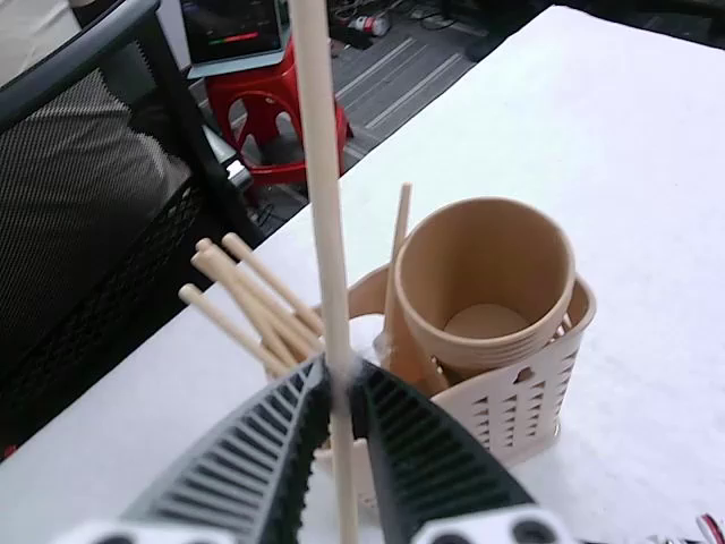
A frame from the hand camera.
What distance separates the spot at [658, 212] from the camera?
Answer: 423 mm
So how far away from us is the spot at [206, 31] in this picture?
Answer: 1279 mm
how far behind the spot at [555, 181], depth-wise, is the spot at [130, 217]?
Answer: 198 mm
what is distance between the spot at [143, 133] and the spot at [675, 279]
Answer: 592 mm
Q: distance between the spot at [206, 31] and the spot at [555, 181]?
Answer: 1115 mm
What depth would a depth sensor at the camera report for the spot at [25, 248]?
Answer: 585 mm
Quick one: depth of the spot at [143, 133]?
Answer: 636 mm
Tell me how far into the scene the spot at [675, 279] sits, measured from the camera.
Answer: 386 mm
